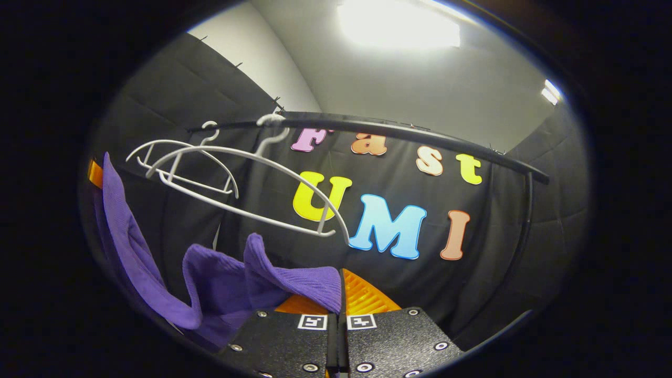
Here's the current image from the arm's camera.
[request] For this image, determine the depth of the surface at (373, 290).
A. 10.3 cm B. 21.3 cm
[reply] A
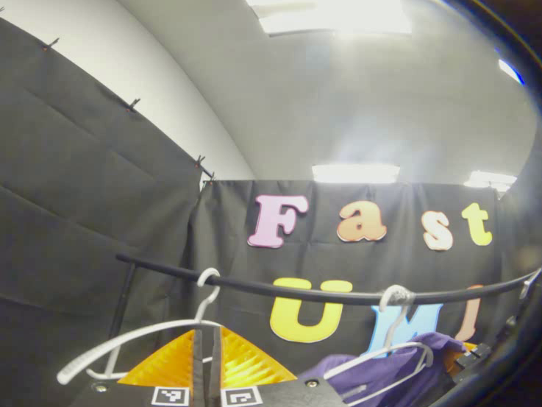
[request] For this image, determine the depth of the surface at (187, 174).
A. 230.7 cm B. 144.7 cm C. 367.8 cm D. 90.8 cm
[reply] B
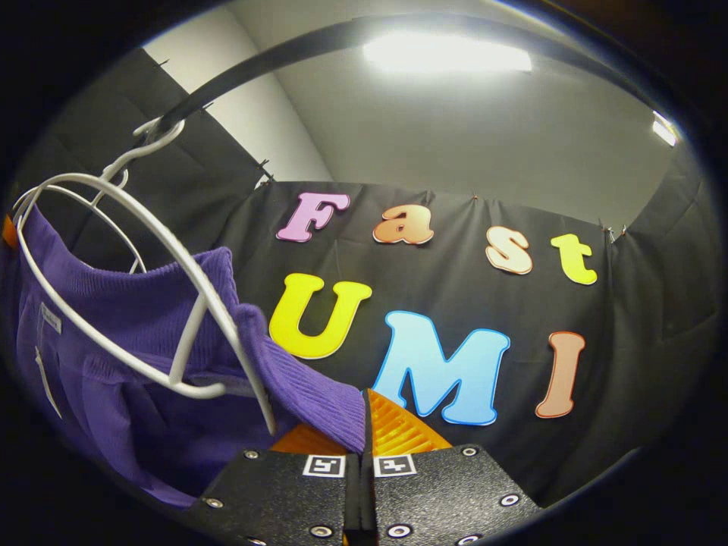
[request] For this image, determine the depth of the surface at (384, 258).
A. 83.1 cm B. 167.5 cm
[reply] A
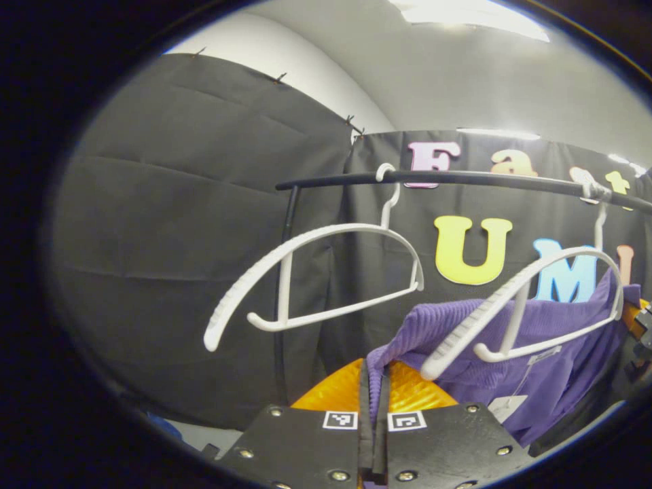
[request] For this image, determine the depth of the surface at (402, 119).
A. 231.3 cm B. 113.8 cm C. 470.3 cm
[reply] A
